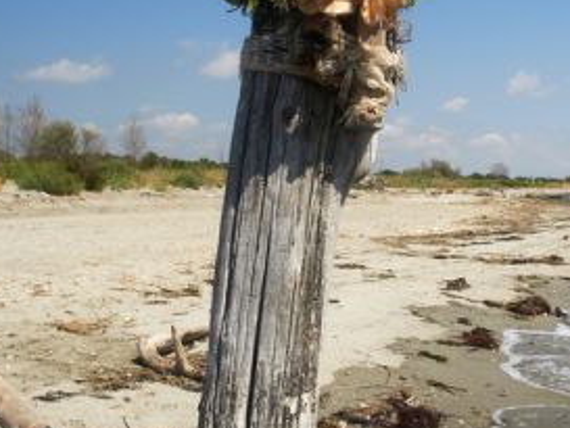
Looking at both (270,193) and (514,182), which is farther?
(514,182)

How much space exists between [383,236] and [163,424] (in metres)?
13.2

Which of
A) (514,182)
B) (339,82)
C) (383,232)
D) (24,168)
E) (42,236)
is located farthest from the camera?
(514,182)

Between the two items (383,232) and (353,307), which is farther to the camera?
(383,232)

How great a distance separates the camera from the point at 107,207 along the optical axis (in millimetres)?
21661

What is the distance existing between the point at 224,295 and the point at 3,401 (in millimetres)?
2315

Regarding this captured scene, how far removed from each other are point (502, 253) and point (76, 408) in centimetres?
1177

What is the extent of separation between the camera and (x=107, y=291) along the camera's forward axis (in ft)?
29.3

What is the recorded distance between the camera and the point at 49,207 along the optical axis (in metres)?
20.2

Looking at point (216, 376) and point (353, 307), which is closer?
point (216, 376)

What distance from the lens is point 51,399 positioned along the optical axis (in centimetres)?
519

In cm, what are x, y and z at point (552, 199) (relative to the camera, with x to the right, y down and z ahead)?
(2028, -111, 5150)

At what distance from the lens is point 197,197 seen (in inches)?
1067

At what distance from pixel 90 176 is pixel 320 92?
23570mm

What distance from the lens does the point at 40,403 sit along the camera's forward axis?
510 centimetres

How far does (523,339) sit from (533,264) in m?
6.53

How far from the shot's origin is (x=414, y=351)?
6929 millimetres

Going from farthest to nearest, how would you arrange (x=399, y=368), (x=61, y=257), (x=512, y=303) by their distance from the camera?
(x=61, y=257)
(x=512, y=303)
(x=399, y=368)

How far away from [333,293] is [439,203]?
2547 cm

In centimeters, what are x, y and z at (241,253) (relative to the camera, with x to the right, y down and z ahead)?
(-15, 15, 280)

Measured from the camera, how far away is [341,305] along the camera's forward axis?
8.75 metres

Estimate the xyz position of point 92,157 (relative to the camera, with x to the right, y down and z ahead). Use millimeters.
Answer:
(-7684, -2338, 30738)

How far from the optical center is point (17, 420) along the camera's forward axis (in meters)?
4.21
